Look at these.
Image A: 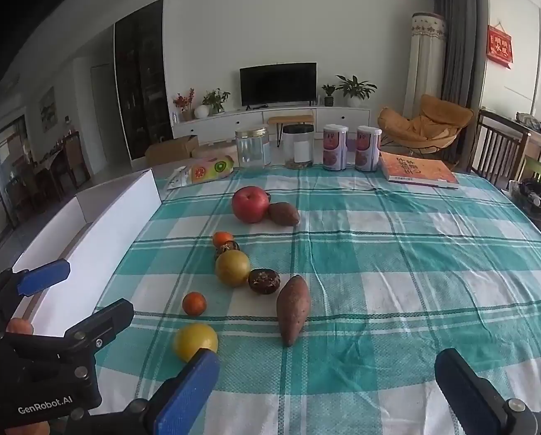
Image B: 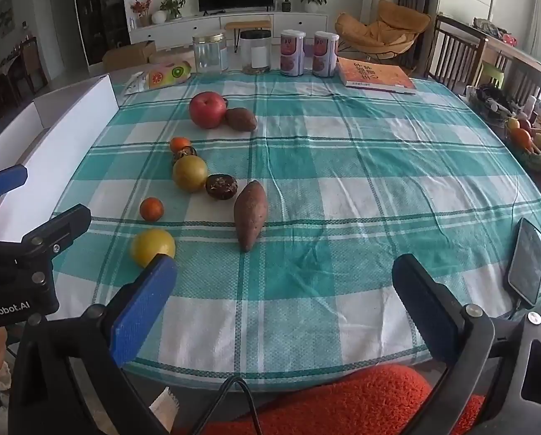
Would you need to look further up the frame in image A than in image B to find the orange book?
no
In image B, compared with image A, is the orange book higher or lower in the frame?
higher
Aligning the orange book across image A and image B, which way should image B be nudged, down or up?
down
